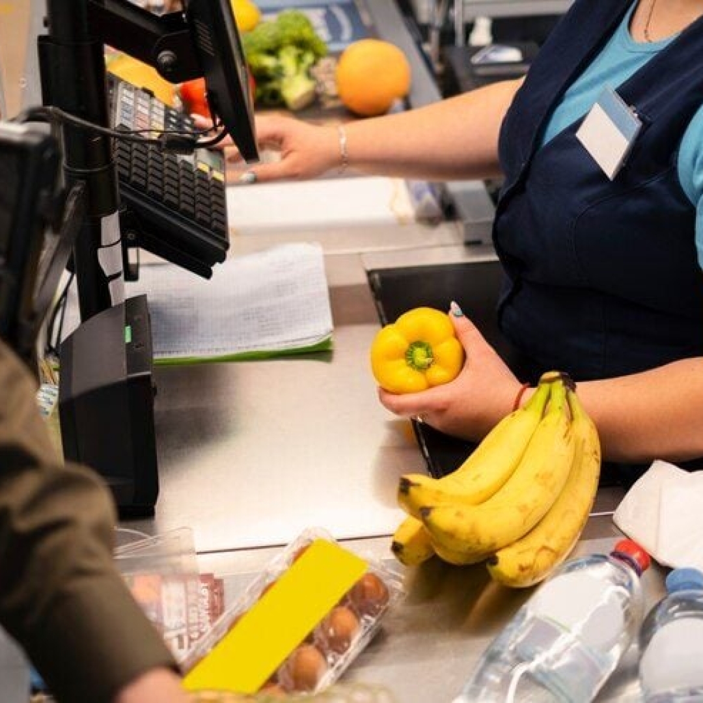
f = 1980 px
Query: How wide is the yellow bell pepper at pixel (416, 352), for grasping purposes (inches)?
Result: About 3.4 inches
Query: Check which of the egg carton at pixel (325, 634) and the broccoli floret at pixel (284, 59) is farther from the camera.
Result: The broccoli floret
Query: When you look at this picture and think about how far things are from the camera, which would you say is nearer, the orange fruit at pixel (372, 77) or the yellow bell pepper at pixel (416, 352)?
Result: The yellow bell pepper
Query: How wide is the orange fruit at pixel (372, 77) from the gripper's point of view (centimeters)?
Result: About 9.8 centimeters
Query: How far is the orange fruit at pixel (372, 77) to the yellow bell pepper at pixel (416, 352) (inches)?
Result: About 28.8 inches
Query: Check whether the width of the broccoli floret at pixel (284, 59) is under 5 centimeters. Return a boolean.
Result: False
